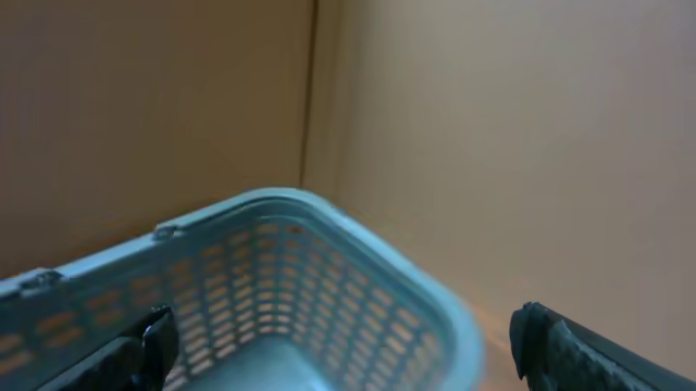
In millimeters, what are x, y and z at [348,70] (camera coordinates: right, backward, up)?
(-2, -687, 247)

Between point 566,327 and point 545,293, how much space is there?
1.969 feet

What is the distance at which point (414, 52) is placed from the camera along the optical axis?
1.930 ft

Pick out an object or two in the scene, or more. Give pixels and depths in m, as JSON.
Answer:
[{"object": "basket", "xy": [325, 217], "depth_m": 0.412}]

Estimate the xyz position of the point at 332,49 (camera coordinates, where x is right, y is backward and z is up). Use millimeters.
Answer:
(-34, -694, 290)

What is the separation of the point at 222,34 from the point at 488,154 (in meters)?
0.46

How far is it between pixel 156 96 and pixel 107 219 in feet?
0.66

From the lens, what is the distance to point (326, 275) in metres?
0.43

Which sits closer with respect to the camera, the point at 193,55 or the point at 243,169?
the point at 193,55

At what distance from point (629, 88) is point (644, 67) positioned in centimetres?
2.5

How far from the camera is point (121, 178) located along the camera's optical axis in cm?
51.0

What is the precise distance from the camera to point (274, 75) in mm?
653

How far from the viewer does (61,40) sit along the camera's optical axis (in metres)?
0.40

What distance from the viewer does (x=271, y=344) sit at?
0.53 metres

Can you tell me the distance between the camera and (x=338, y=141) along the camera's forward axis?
30.48 inches

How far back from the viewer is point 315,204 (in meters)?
0.42

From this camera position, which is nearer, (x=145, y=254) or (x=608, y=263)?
(x=145, y=254)

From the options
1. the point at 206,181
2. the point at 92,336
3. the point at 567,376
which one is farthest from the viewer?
the point at 206,181
